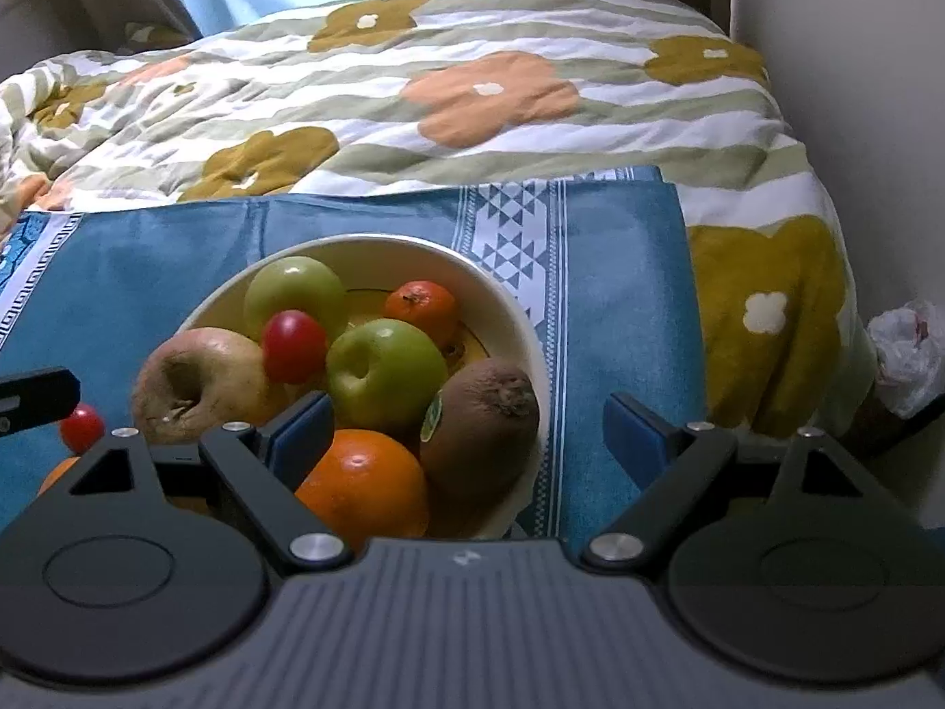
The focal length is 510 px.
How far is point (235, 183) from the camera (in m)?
0.747
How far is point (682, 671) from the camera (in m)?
0.035
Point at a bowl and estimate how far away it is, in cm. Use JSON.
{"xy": [376, 263], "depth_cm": 27.9}
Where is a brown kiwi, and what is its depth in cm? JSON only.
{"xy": [478, 433], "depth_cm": 16.9}
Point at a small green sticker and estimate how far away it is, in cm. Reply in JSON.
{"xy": [432, 415], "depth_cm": 18.6}
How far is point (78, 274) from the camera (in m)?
0.353
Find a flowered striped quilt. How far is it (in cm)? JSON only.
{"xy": [417, 90], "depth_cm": 81.2}
